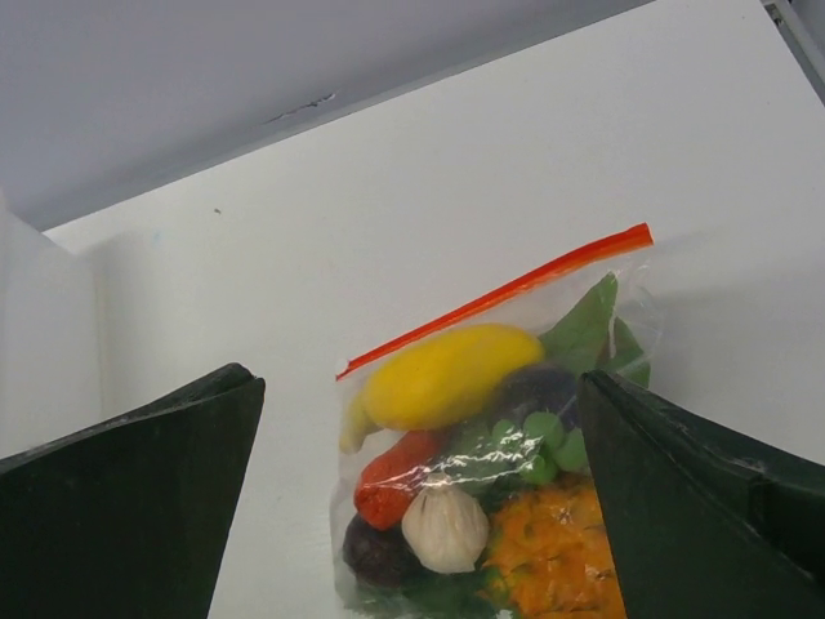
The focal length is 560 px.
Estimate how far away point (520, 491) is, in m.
0.295
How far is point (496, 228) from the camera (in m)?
0.487
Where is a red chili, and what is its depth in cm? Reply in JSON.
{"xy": [391, 480], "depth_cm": 31.5}
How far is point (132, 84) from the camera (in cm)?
59.5
